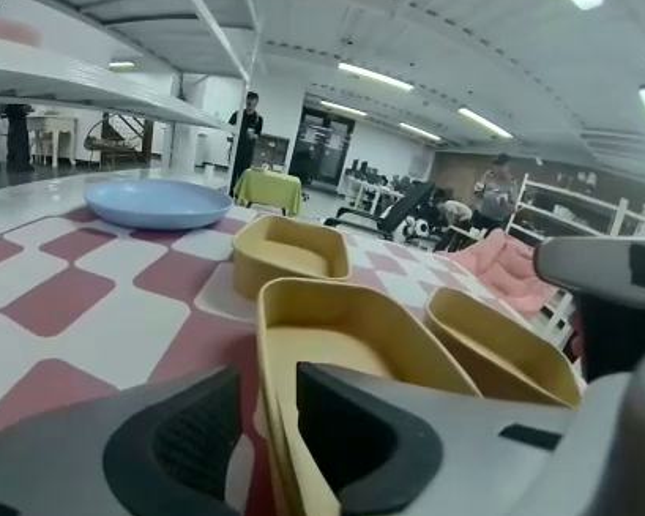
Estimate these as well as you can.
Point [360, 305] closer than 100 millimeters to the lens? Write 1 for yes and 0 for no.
0
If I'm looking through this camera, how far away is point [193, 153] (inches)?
~71.1 inches
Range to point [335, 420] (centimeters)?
~7.3 centimeters
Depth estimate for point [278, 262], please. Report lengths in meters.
~0.289 meters
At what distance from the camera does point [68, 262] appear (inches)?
~5.9 inches
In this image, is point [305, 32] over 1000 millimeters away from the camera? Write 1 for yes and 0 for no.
1
